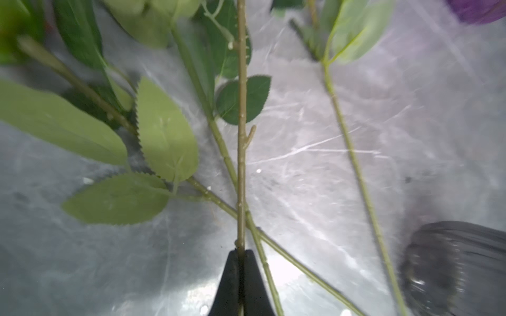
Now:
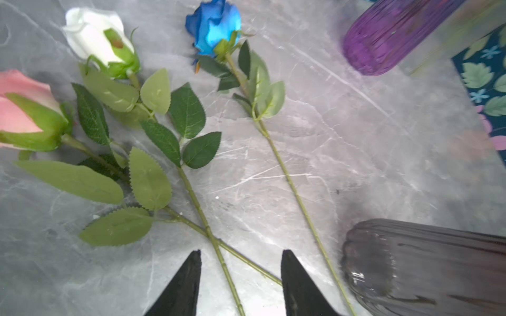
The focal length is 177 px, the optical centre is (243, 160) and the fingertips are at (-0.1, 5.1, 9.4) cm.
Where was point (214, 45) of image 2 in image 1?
out of view
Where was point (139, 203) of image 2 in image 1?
[152, 169]
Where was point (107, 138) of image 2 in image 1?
[100, 57]
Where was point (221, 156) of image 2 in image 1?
[268, 112]
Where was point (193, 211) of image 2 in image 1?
[225, 186]
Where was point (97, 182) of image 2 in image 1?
[86, 129]
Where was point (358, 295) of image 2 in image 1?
[416, 307]
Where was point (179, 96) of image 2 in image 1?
[218, 9]
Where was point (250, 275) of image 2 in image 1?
[294, 276]
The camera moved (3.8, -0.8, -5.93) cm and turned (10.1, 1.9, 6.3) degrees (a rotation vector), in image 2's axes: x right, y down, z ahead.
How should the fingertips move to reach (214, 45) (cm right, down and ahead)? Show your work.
Same point in image 1: out of view, so can't triangulate
Depth by eye ~ 19.3 cm
Right of the camera ~ -3.1 cm
Down from the camera ~ -11.8 cm
Offset = (right, down, depth) - fingertips = (-3.1, -11.8, 19.3) - (-0.1, 5.1, 9.4) = (-3.0, -16.9, 9.9) cm
Is that point where the fingertips would close? no
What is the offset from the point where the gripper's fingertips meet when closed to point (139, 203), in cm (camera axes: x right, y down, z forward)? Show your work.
Same point in image 1: (152, 169)
Lens distortion: small
Without the rotation = (152, 169) rotated by (-10.1, -1.9, -6.3) degrees = (145, 212)
Disparity in y = 212 - 203 = 9 px, too small to triangulate
Depth by eye ~ 15.4 cm
Right of the camera = (x - centre x) * depth / focal length = (139 - 243) * 15.4 / 177 = -9.0 cm
Down from the camera = (y - centre y) * depth / focal length = (203 - 160) * 15.4 / 177 = 3.7 cm
Offset = (right, down, depth) - fingertips = (-9.0, 3.7, 15.4) - (-0.1, 5.1, 9.4) = (-8.9, -1.4, 6.0) cm
Is that point where the fingertips would close? no
